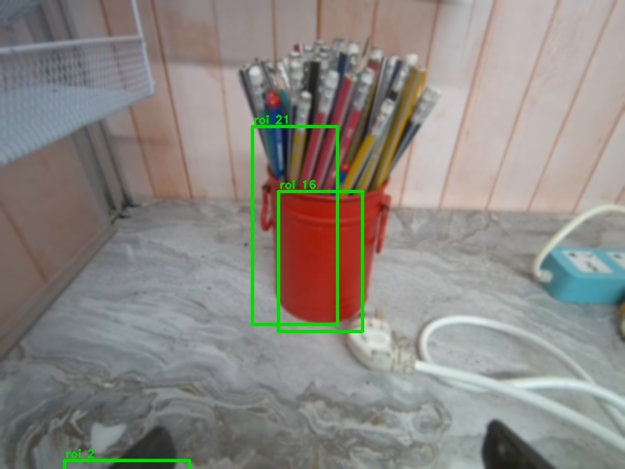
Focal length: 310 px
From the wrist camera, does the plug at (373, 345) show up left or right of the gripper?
right
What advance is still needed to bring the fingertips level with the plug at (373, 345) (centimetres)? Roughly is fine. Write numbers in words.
twelve centimetres
